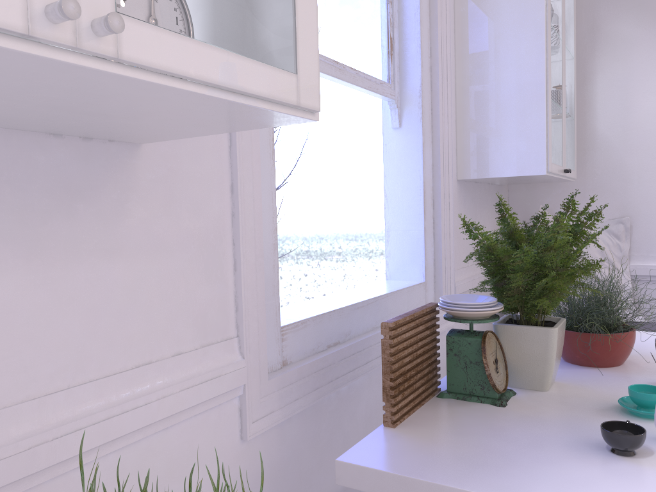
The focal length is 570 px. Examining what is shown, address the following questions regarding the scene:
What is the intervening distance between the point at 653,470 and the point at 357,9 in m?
1.72

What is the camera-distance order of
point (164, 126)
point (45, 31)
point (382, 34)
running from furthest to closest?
point (382, 34) > point (164, 126) > point (45, 31)

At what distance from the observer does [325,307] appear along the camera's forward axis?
1.78m

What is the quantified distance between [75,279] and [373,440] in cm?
67

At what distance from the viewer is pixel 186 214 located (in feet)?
3.76

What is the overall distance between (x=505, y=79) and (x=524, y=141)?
0.29 metres

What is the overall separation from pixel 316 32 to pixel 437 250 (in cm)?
171

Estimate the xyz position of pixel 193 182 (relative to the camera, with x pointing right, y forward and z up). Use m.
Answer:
(-0.28, 1.16, 0.13)

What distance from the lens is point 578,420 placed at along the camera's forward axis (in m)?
1.27

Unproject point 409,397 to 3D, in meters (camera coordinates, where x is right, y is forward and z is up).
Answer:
(0.19, 1.33, -0.35)

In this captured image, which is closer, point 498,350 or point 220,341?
point 220,341

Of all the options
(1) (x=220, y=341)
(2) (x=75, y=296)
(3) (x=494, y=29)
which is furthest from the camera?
(3) (x=494, y=29)

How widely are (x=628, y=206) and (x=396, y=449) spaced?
251 cm

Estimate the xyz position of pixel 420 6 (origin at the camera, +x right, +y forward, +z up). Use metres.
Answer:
(0.37, 2.30, 0.97)

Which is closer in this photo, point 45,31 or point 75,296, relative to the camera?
point 45,31

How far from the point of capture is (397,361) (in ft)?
4.20

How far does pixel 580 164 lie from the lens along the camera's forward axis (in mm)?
3180

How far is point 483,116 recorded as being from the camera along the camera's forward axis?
2501 mm

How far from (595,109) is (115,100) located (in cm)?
306

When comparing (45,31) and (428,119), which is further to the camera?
(428,119)

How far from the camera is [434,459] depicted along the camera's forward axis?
3.60ft

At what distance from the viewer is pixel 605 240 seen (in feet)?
10.1

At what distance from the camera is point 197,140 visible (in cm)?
117
